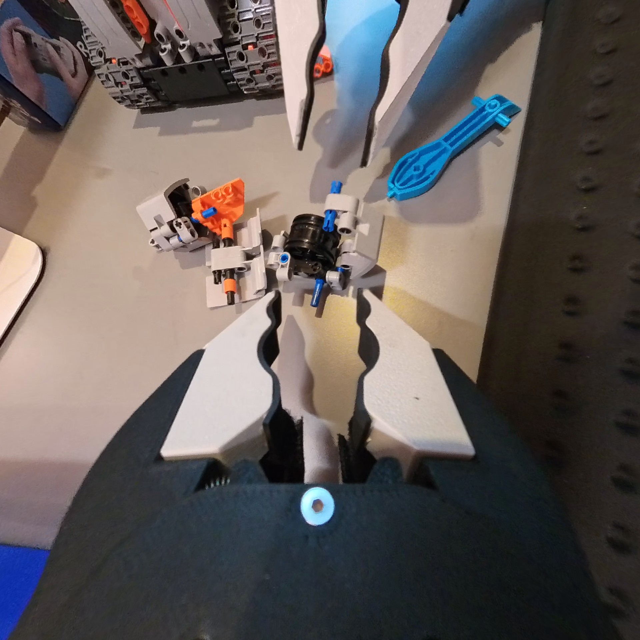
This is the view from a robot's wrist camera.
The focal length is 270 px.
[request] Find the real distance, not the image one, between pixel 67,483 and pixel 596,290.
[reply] 32.0 cm
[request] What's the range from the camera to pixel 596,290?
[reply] 12.2 cm
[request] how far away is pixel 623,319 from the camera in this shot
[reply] 11.7 cm
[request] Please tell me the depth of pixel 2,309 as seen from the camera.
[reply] 22.0 cm
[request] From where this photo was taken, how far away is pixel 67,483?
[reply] 17.6 cm
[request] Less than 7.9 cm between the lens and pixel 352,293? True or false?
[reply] false
